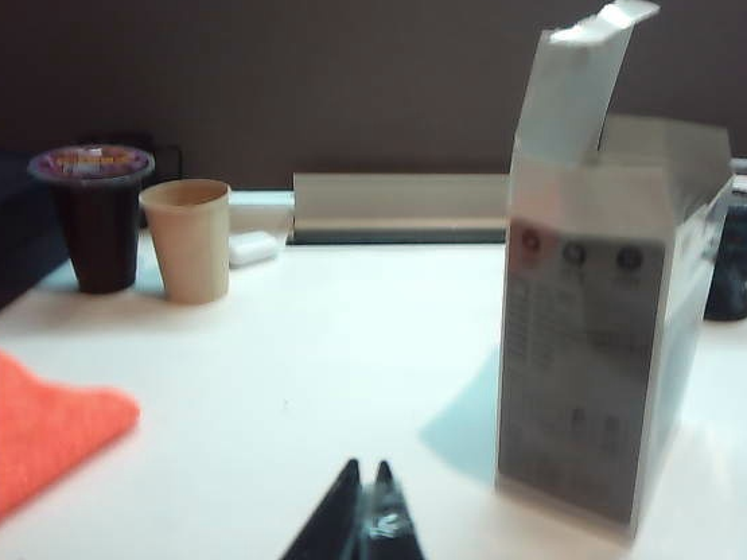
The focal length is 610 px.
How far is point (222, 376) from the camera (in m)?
0.442
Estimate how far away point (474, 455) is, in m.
0.374
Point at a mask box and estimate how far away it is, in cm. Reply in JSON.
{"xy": [610, 319], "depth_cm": 27.6}
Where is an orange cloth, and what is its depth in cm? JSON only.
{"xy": [38, 426], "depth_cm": 37.2}
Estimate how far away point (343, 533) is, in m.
0.080
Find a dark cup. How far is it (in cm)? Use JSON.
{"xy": [98, 217], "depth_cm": 51.2}
